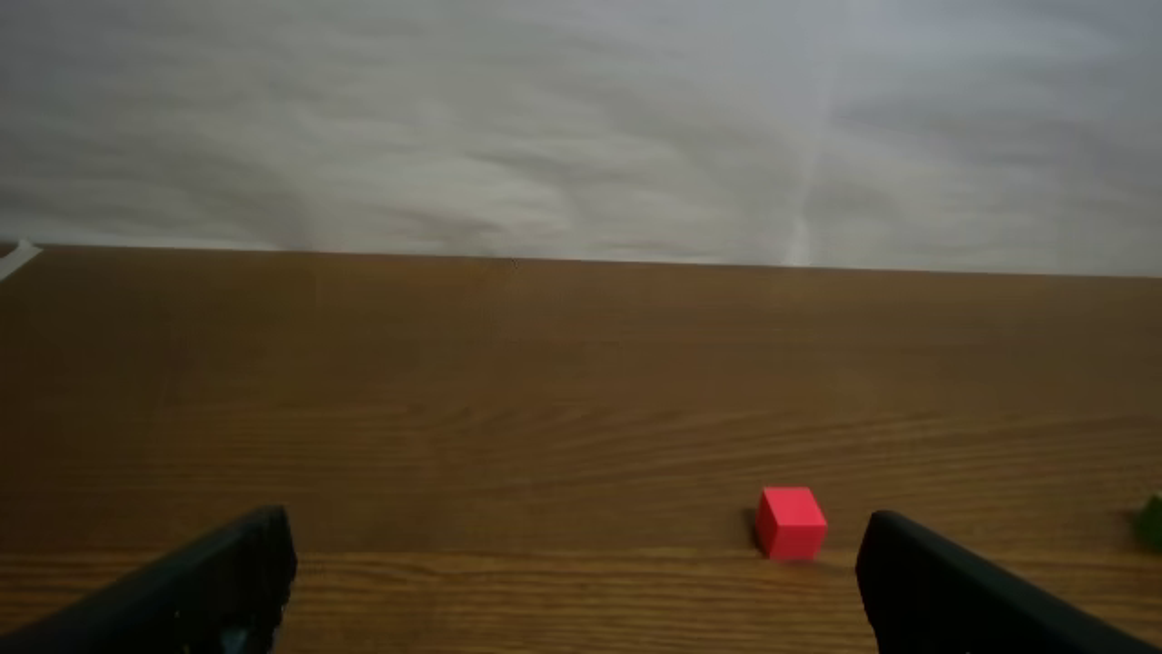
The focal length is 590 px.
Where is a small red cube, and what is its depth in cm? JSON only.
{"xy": [788, 524], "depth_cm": 29.9}
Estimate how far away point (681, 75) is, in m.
0.56
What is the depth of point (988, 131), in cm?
59.4
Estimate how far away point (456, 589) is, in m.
0.29
